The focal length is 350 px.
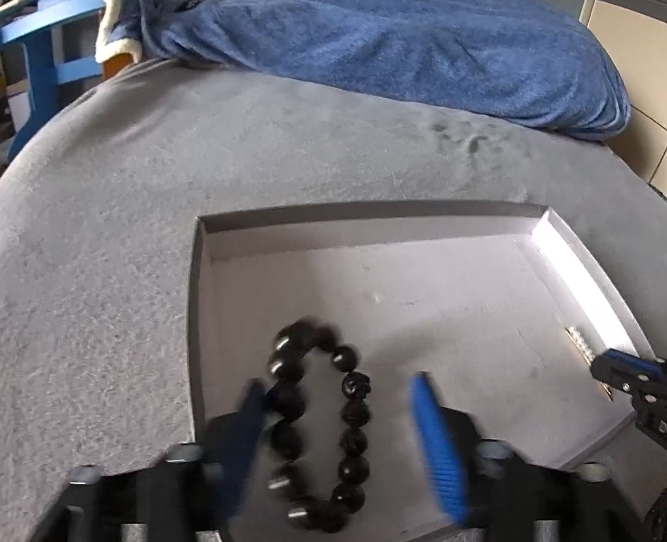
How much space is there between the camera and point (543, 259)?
0.935ft

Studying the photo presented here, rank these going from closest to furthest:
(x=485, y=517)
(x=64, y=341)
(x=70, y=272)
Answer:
(x=485, y=517)
(x=64, y=341)
(x=70, y=272)

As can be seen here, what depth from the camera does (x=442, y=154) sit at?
428 mm

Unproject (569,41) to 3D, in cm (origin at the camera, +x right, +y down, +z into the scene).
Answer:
(62.8, -64.2, 63.8)

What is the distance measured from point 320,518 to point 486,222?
0.247 meters

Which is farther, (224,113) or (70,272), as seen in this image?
(224,113)

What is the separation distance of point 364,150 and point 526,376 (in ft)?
1.015

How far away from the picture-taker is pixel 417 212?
0.249 meters

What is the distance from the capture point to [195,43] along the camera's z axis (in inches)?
23.78

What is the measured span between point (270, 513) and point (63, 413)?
0.123 metres

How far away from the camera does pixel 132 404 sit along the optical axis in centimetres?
15.2

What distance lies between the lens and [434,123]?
54.6cm

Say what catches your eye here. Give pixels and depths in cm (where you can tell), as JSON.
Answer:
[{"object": "strand", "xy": [578, 340]}, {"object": "white shallow tray", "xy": [557, 240], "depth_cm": 27.3}, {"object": "black bead bracelet", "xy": [322, 425]}, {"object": "blue blanket", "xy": [399, 40], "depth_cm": 65.7}]

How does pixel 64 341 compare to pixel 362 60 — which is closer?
pixel 64 341

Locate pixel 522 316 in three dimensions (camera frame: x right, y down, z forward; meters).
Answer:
(0.140, 0.032, 0.232)

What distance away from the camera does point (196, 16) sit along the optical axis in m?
0.591

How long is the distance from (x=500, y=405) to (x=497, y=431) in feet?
0.055

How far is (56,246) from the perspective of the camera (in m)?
0.220
